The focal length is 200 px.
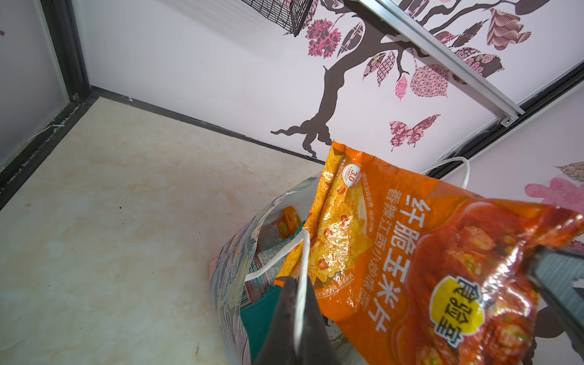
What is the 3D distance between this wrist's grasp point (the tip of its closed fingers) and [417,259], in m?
0.08

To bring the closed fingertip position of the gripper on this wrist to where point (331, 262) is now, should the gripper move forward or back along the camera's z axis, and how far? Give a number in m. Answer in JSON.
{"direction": "forward", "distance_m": 0.063}

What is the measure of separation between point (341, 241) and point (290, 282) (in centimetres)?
8.4

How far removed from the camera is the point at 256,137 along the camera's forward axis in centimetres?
65.5

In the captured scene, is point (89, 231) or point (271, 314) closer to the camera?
point (271, 314)

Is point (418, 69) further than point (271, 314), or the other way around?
point (418, 69)

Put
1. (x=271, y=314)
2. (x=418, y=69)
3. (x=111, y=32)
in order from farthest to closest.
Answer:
(x=418, y=69), (x=111, y=32), (x=271, y=314)

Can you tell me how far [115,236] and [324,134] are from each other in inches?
22.76

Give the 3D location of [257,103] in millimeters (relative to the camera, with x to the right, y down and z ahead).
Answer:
(-107, -187, 579)

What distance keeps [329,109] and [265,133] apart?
0.694 feet

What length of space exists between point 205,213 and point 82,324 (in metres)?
0.21

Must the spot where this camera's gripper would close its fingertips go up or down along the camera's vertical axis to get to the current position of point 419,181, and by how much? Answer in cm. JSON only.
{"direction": "up", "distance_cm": 4.6}

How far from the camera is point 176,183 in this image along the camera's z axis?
0.43 metres

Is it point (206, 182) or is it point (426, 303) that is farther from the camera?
point (206, 182)

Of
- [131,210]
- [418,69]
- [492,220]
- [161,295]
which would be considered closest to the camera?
[492,220]

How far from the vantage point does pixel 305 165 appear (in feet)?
2.19

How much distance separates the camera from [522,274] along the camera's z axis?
0.327ft

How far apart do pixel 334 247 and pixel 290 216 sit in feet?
0.61

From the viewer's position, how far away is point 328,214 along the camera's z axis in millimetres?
166

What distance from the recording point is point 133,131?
1.485 feet

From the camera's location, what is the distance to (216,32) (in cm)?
44.8

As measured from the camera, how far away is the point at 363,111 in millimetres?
652

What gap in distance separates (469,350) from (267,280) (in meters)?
0.21

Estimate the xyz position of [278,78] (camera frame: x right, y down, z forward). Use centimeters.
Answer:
(-4.5, -23.5, 54.0)

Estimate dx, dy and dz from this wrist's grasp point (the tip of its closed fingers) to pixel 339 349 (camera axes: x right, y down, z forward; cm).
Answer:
(4.7, 11.9, 11.8)

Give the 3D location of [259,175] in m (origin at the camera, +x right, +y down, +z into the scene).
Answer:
(-0.096, 0.005, 0.551)

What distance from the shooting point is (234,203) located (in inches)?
18.42
